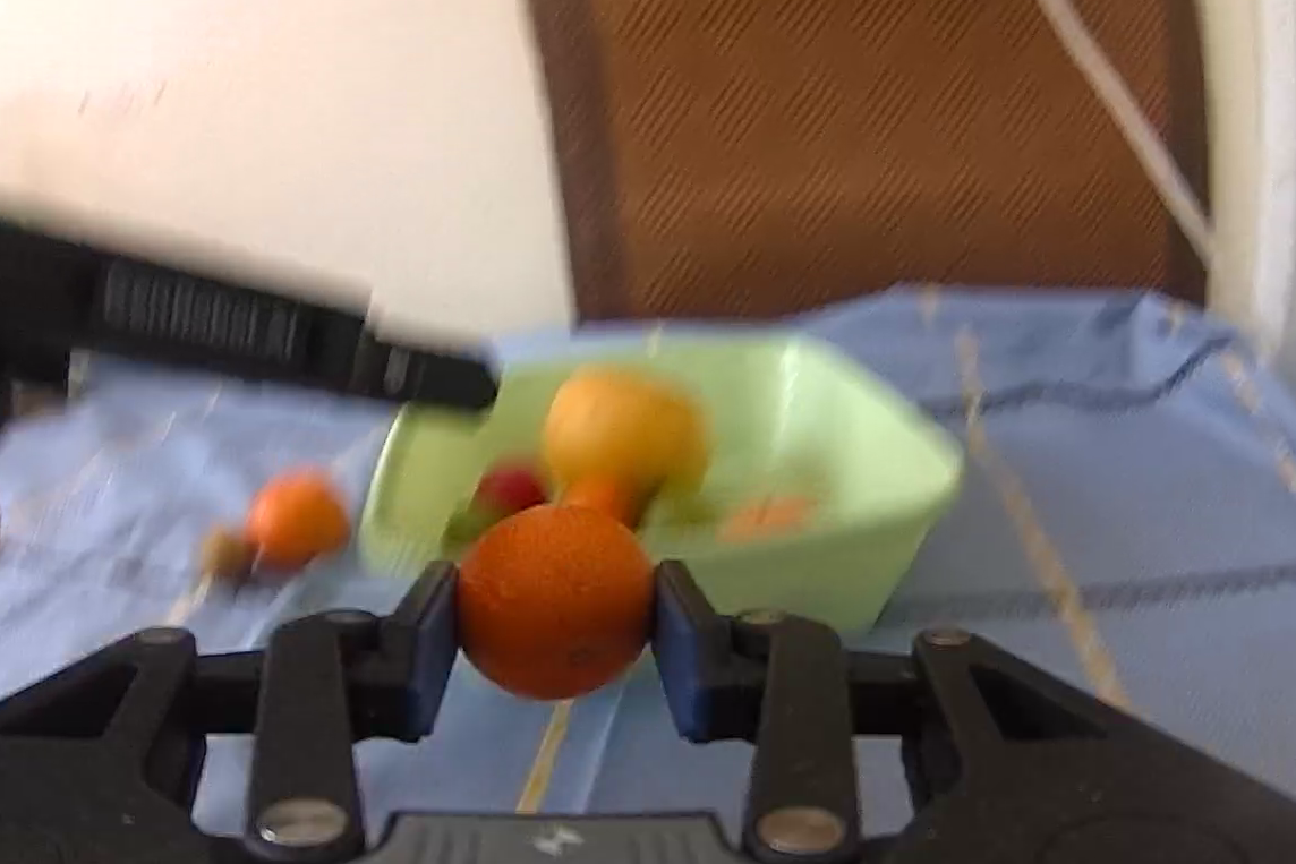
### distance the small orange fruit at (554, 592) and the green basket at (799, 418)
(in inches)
9.2 in

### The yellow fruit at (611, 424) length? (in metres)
0.060 m

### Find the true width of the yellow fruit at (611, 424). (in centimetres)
4.0 cm

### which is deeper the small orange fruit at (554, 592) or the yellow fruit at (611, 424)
the yellow fruit

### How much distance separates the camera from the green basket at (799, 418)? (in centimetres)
34.2 cm

